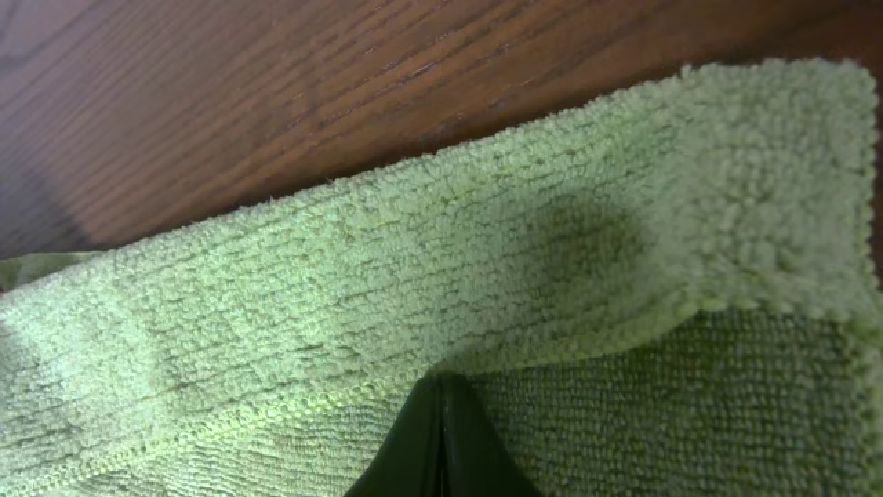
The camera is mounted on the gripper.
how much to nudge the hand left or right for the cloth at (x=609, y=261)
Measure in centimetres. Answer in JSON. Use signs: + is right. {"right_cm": 3.0}
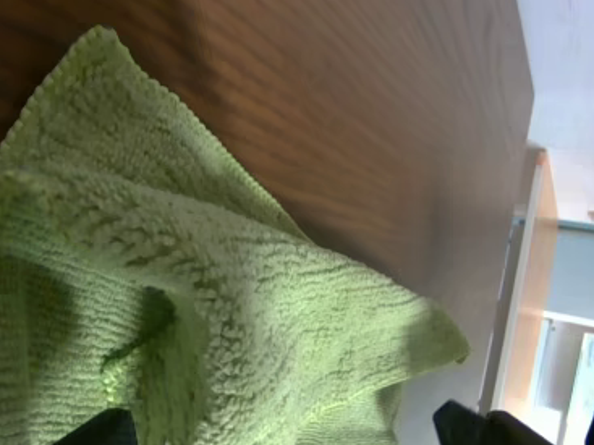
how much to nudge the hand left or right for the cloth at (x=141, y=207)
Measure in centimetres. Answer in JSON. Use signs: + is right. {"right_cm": -2.8}
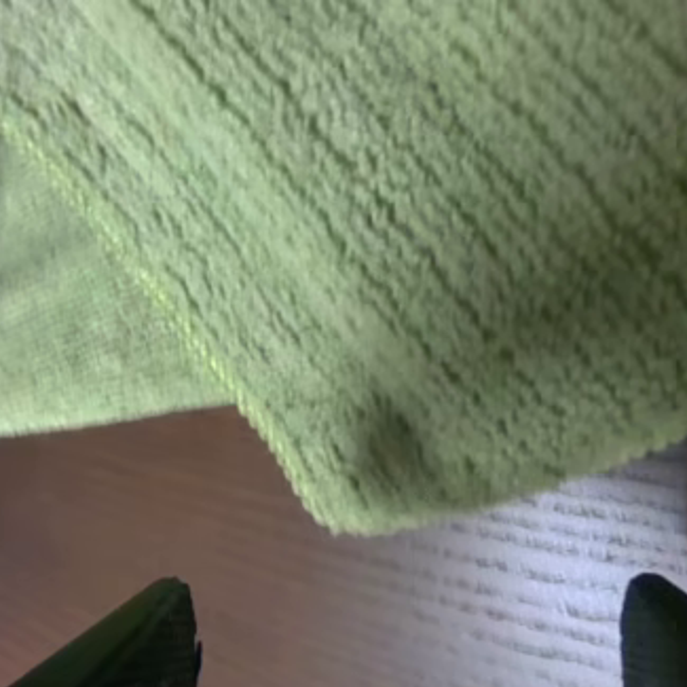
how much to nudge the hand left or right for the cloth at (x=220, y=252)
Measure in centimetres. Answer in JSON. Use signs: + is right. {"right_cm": -2.9}
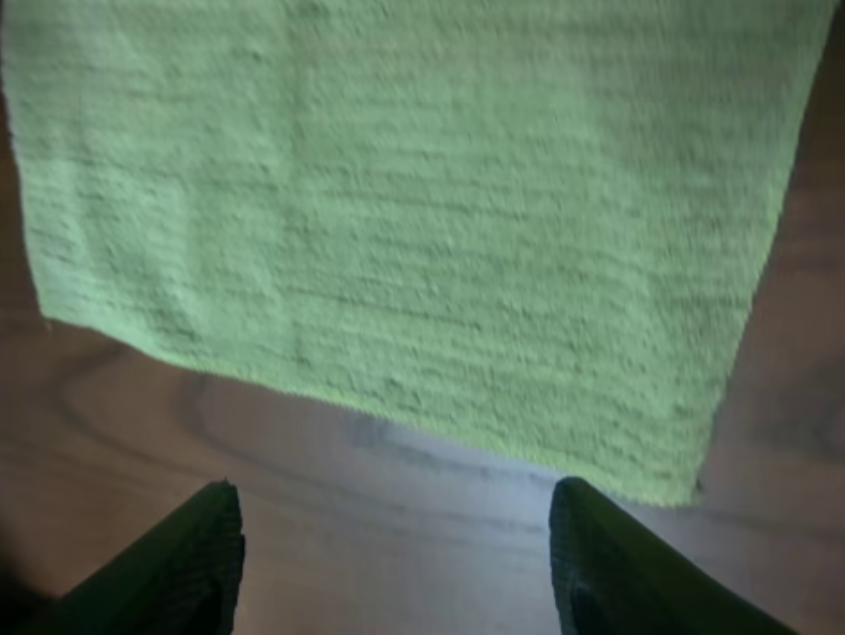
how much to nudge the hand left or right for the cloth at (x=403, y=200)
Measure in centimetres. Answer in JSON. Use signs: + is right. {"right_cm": 0.4}
